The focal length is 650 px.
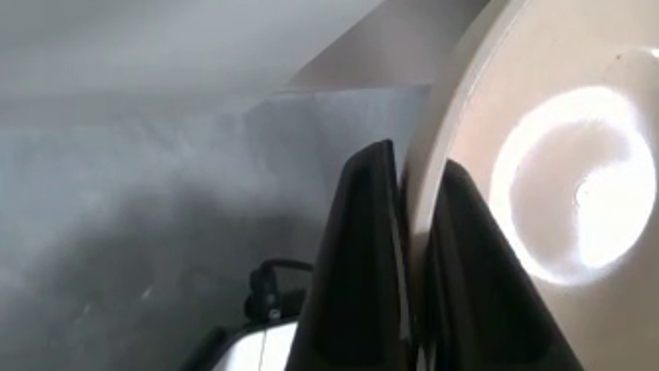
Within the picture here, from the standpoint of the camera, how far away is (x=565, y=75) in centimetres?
15.4

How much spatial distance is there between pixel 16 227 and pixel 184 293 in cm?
19.0

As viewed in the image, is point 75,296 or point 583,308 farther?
point 75,296

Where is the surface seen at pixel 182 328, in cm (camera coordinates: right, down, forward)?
(-16.9, 16.5, 74.4)

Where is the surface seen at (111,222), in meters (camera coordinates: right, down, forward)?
(-0.241, 0.041, 0.719)

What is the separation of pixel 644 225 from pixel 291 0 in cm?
26.2

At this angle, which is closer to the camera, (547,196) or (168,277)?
(547,196)

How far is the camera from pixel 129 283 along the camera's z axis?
72.3cm

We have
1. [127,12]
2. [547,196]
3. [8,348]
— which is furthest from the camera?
[8,348]

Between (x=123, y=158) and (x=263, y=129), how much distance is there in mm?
170

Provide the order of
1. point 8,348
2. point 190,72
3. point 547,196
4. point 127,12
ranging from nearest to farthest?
1. point 547,196
2. point 127,12
3. point 190,72
4. point 8,348

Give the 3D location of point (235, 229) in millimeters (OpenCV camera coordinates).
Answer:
(-112, 54, 777)

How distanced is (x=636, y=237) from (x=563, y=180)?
0.094 ft

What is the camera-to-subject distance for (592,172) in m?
0.17

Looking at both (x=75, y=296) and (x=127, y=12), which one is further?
(x=75, y=296)

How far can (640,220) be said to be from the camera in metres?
0.17

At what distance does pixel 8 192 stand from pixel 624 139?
65.7 cm

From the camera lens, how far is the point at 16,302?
67.6cm

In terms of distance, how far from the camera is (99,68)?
0.44 metres

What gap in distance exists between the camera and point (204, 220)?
2.500ft

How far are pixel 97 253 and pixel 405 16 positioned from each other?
1.387ft

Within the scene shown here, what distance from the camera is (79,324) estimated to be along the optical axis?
0.70 metres

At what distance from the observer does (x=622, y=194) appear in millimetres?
172
